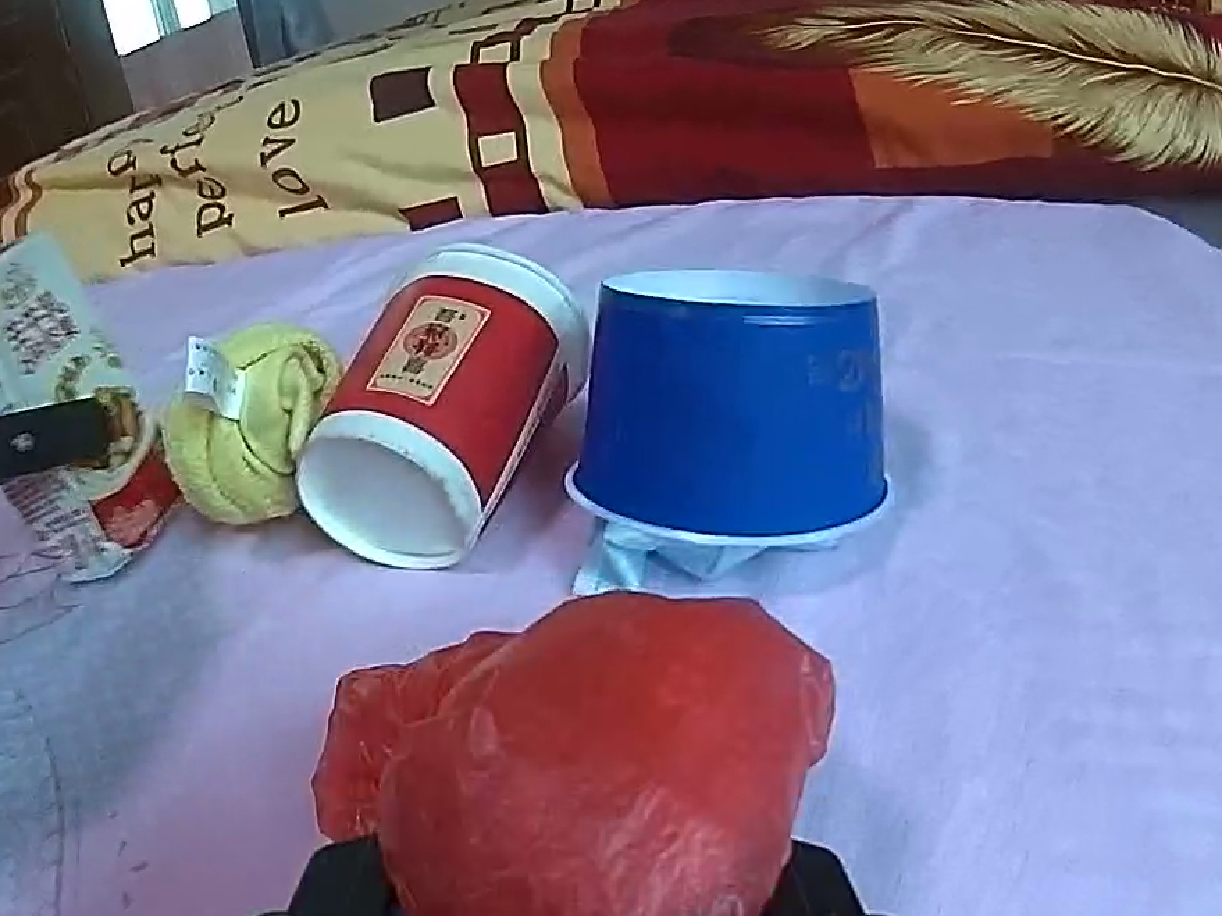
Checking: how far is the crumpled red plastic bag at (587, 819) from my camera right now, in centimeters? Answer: It's 8.3cm away.
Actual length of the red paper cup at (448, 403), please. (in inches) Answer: Somewhere around 4.0in.
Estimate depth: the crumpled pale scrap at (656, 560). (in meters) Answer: I'd estimate 0.208m.
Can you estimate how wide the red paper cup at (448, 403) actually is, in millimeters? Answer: Close to 54mm.
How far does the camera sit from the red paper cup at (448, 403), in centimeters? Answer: About 21.7cm from the camera.
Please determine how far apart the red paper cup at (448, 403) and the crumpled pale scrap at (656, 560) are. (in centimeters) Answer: Around 6.7cm, point to point.
